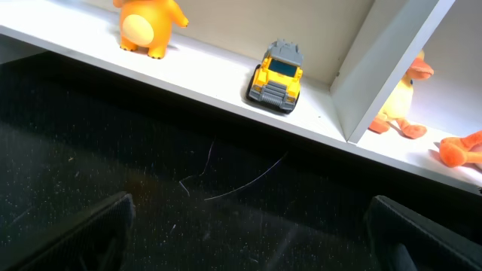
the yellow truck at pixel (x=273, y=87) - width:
54 mm.
